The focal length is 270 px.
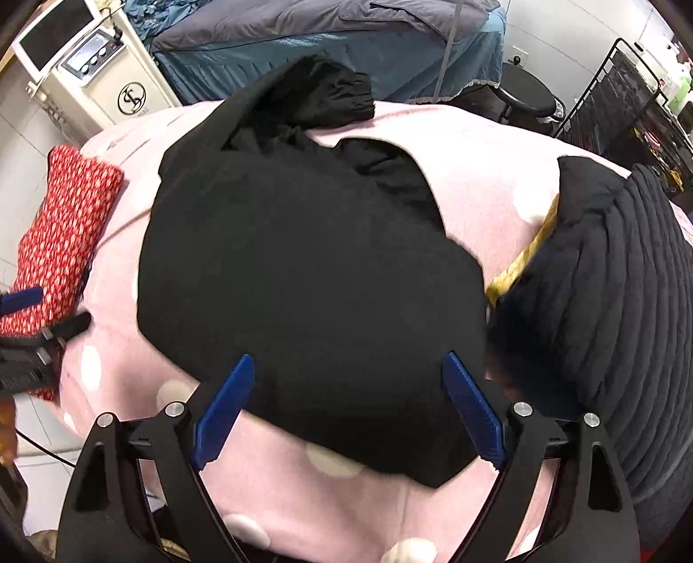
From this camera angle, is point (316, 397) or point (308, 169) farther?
point (308, 169)

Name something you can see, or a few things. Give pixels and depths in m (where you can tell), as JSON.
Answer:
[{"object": "rack", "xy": [615, 101]}, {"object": "black quilted garment", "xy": [615, 302]}, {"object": "stool", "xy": [527, 97], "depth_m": 0.702}, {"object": "blue-covered bed", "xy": [326, 39]}, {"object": "pink polka-dot table cover", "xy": [481, 177], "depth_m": 0.336}, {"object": "large black garment", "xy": [304, 266], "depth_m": 0.178}]

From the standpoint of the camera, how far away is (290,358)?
160 mm

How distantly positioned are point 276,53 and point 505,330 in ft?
3.753

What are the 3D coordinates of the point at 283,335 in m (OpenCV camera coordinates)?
(-0.040, 0.034, 0.166)

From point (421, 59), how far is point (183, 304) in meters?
0.876

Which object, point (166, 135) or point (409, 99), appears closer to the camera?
point (166, 135)

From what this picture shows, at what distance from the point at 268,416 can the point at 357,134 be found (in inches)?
14.91

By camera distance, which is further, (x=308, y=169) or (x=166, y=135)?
(x=166, y=135)

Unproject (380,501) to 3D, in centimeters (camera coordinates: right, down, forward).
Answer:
(3.9, 25.2, 23.6)

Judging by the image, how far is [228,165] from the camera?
0.226 m

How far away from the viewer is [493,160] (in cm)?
34.4

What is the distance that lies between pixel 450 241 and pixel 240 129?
0.259 meters

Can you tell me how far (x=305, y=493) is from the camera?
0.242 metres

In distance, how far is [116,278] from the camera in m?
0.329

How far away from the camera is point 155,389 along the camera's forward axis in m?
0.281

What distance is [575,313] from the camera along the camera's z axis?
0.135 m

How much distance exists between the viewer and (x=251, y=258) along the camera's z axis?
0.618ft
